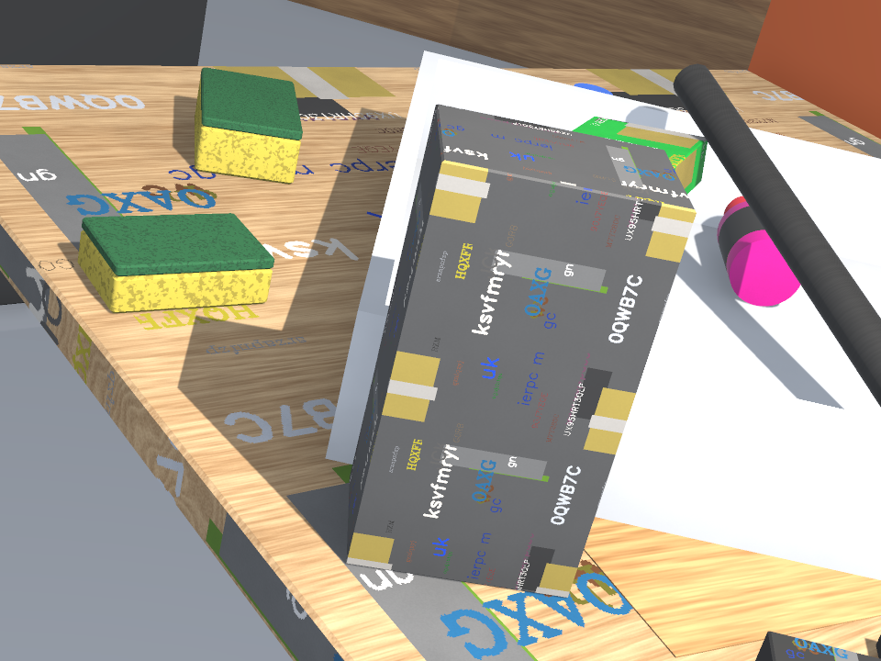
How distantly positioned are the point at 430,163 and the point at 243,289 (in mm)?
234

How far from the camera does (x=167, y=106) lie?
94.4cm

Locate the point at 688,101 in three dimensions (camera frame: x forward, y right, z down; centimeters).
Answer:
(85.8, 15.4, -14.2)

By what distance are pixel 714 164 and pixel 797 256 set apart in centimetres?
20.3

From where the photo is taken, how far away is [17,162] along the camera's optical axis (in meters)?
0.810

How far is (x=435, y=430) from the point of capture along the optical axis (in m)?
0.519

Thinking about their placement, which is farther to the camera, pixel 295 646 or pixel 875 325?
pixel 875 325

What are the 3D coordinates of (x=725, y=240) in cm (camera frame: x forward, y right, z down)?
(87.7, 18.1, -5.7)

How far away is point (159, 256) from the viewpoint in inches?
26.94

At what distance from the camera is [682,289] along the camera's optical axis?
0.856 metres

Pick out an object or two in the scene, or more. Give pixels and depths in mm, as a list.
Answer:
- box (512,350): 504 mm
- bottle (752,258): 846 mm

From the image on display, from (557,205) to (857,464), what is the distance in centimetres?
20.8

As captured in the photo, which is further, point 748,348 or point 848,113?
point 848,113

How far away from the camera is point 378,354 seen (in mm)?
568

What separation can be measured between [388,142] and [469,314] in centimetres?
50.1

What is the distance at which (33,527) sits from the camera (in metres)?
1.776

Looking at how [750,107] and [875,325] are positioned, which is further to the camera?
[750,107]

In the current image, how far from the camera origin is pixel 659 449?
597 mm
